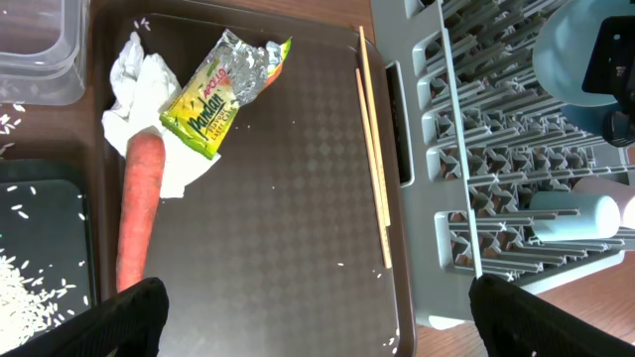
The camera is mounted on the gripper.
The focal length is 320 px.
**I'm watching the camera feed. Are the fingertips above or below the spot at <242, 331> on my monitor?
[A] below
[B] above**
[B]

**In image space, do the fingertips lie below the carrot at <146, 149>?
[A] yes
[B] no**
[A]

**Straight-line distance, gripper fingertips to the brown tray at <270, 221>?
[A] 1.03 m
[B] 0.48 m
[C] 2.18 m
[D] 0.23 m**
[D]

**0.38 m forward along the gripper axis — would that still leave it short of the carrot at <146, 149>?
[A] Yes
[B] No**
[B]

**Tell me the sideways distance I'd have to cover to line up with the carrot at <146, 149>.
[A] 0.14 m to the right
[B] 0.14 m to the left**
[B]

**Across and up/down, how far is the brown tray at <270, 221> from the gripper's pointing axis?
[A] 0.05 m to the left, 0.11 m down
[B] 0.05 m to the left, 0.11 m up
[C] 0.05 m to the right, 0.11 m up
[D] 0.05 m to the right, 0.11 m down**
[A]

